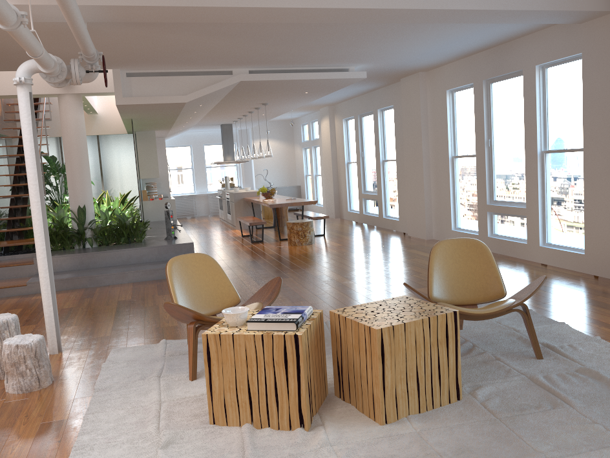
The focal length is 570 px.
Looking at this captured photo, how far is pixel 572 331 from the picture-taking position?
425 cm

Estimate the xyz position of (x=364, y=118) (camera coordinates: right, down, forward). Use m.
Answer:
(1.26, -2.34, 12.05)

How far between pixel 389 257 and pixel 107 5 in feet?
16.6

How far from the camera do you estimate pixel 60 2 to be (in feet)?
10.8

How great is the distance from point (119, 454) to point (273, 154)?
48.9ft

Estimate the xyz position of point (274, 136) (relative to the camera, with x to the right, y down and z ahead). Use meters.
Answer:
(-0.93, -2.81, 17.33)

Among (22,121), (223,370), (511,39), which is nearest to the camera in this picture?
(223,370)

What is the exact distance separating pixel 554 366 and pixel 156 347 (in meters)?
2.92

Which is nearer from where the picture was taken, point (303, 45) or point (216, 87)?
point (303, 45)

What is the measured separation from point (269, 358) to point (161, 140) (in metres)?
12.4

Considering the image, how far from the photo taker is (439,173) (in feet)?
29.7

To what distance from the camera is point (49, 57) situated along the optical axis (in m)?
4.12

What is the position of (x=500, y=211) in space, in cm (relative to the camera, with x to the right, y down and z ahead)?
(259, -24, 757)

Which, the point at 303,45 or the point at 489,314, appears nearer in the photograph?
the point at 489,314

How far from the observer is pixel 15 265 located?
758 cm

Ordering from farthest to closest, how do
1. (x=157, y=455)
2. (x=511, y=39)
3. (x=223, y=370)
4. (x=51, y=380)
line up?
(x=511, y=39), (x=51, y=380), (x=223, y=370), (x=157, y=455)

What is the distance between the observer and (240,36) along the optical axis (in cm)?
586

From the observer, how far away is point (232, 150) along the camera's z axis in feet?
49.0

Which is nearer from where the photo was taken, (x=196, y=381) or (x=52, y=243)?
(x=196, y=381)

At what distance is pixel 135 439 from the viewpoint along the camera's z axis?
9.84ft

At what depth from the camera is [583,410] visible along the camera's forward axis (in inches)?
116

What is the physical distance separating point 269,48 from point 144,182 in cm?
876

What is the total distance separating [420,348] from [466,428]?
45cm
